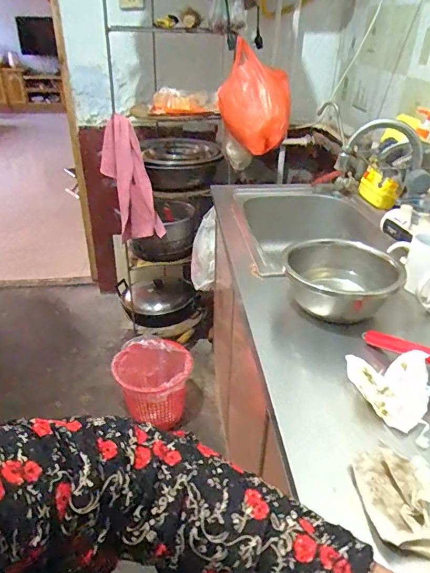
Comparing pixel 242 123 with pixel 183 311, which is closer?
pixel 242 123

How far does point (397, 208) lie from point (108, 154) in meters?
0.906

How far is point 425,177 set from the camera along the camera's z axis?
81.0cm

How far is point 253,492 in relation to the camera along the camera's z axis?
26.5 cm

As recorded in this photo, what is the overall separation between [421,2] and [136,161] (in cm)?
92.1

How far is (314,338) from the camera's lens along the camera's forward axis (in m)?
0.708

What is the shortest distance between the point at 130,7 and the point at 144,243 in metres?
0.909

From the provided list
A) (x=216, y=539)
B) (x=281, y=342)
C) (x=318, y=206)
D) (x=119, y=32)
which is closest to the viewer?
(x=216, y=539)

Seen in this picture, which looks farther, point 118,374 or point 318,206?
point 118,374

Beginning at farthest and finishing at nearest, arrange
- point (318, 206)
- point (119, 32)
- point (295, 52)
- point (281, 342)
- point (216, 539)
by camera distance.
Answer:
point (295, 52) → point (119, 32) → point (318, 206) → point (281, 342) → point (216, 539)

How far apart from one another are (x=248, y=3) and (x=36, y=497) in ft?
4.727

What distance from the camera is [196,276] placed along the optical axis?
151.1 cm

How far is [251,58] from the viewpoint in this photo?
4.245 ft

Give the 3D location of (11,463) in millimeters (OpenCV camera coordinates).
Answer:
(-110, 96, 230)

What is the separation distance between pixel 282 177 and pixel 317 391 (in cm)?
139.9

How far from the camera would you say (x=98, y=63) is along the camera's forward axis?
169.5 centimetres

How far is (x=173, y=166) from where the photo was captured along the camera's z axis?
4.700 ft

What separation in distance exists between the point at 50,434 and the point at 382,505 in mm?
321

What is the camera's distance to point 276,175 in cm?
189.3

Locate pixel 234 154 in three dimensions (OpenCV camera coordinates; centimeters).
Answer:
(6.7, -45.2, 144.3)

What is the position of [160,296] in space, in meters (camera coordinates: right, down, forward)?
(-0.232, 0.041, 1.798)

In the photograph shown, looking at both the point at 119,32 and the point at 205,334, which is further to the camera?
the point at 205,334

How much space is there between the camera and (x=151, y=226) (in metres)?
1.501
